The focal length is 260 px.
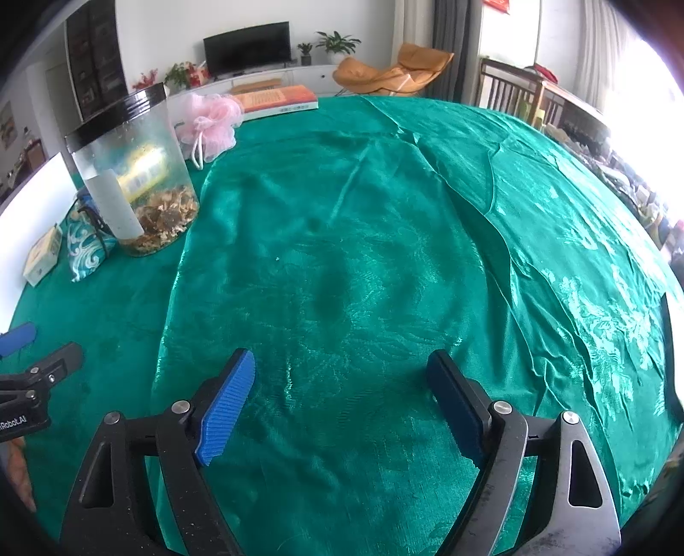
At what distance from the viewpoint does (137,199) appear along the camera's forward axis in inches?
5.47

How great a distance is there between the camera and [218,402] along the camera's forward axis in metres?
0.07

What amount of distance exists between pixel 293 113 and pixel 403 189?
28.0 cm

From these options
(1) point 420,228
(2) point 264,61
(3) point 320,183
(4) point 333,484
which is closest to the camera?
(4) point 333,484

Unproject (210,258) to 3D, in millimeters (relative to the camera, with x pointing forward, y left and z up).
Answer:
(161, 85, 17)

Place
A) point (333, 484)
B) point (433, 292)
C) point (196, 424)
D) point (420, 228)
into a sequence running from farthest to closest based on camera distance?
point (420, 228) > point (433, 292) > point (333, 484) > point (196, 424)

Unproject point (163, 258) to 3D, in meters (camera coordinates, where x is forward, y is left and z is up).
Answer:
(0.163, 0.128, 0.018)

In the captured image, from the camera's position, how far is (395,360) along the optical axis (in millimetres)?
118

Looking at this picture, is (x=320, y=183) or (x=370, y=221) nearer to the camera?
(x=370, y=221)

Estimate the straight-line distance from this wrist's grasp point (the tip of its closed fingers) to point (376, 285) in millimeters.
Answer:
43

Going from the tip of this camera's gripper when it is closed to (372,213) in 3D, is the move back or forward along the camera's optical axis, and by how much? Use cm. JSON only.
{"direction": "forward", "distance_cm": 5.7}

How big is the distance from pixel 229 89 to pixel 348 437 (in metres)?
2.88

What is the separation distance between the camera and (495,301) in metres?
0.14

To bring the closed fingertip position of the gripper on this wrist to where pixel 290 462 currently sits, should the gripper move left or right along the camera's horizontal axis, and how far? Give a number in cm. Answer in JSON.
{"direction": "left", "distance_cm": 2.1}

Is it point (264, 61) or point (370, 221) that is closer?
point (370, 221)

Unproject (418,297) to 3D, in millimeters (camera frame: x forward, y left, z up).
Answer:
(139, -43, -8)

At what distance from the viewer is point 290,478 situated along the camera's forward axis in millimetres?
85

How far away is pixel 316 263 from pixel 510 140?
16.31 inches

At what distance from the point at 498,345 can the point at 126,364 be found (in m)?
0.21

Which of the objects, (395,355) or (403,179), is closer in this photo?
(395,355)

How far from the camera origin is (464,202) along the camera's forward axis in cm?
18.8

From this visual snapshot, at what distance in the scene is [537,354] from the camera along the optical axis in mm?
113

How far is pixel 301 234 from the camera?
17.2cm

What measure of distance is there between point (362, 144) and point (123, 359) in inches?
11.53

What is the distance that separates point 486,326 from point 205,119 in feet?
1.04

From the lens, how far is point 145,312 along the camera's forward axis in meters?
0.14

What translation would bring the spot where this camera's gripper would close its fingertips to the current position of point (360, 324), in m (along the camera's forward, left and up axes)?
(0.001, -0.009, 0.016)
